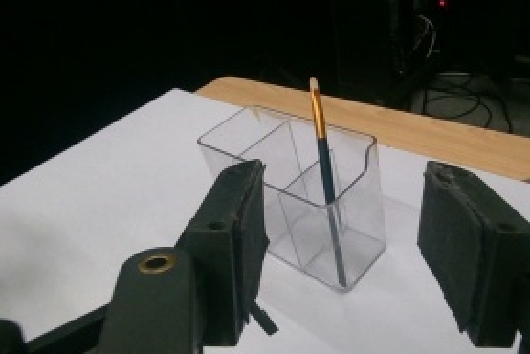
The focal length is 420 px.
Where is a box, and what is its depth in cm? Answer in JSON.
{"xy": [328, 236], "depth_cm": 26.7}
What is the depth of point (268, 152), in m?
0.320
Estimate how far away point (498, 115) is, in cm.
167.0
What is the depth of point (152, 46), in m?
1.180
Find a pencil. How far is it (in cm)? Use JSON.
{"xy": [324, 159], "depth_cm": 29.3}
